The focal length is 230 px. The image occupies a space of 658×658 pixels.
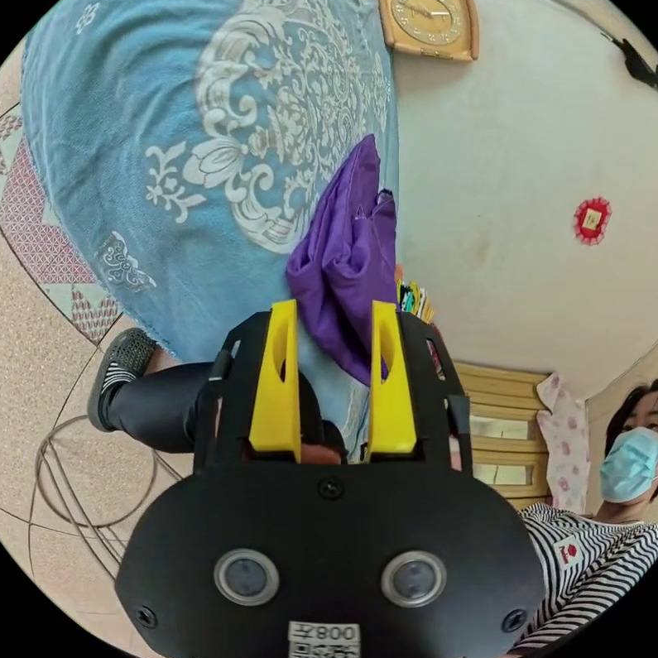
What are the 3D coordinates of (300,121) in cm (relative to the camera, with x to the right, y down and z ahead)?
(-2.4, -16.6, 14.0)

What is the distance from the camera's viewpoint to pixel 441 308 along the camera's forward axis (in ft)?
4.334

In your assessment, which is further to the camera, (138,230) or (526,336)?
(526,336)

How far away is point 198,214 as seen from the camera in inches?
4.53

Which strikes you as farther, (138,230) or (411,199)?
(411,199)

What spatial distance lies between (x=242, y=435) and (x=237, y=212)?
4.70 inches

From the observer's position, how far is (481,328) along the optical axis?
134.1cm

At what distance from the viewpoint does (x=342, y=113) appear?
0.216 meters

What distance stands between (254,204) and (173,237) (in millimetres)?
63

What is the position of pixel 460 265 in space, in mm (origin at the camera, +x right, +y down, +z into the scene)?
(667, -314, 1037)

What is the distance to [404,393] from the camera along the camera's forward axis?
0.253 feet

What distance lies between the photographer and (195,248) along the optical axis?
0.138 m

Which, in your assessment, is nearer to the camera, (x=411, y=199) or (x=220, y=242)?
(x=220, y=242)

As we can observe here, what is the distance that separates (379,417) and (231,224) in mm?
130

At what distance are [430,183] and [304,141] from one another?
0.859m

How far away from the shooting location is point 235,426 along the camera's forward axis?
6.8 centimetres

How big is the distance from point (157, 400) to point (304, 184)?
0.281 metres

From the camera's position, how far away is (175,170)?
0.091m

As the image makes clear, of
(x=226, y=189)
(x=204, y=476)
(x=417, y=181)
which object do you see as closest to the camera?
(x=204, y=476)

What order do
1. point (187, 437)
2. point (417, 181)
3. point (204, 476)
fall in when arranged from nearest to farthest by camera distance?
point (204, 476) < point (187, 437) < point (417, 181)

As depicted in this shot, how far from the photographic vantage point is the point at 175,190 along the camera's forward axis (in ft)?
0.328

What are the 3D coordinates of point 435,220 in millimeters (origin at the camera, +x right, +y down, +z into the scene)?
(475, -475, 896)

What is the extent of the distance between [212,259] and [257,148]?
0.260 feet
